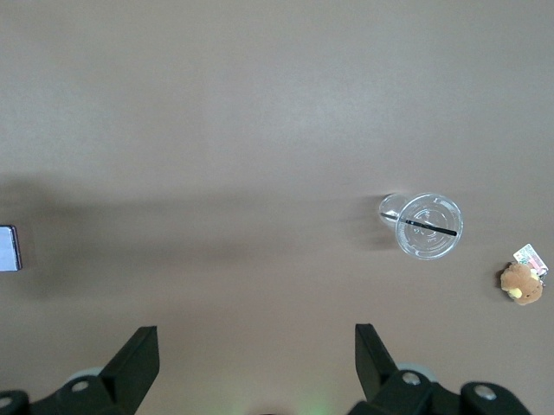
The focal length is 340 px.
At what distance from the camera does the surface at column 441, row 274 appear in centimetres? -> 64.2 centimetres
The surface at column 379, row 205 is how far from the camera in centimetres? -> 61.7 centimetres
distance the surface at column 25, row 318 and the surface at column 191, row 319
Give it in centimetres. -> 32.7 centimetres
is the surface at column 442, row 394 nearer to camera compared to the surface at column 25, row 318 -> yes
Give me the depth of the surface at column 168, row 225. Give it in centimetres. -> 62.0 centimetres
